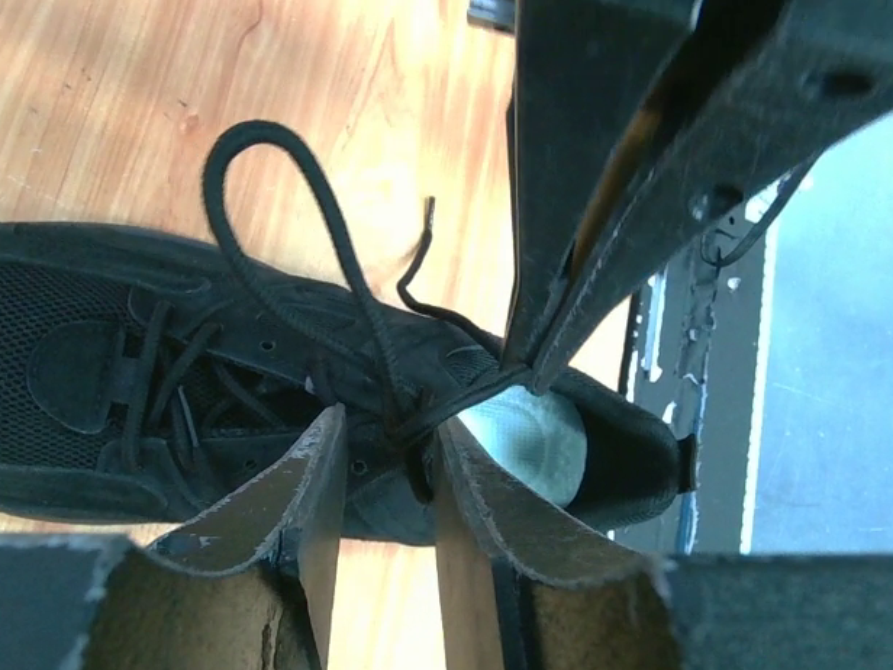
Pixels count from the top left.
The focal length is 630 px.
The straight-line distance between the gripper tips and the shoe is 88 millimeters.
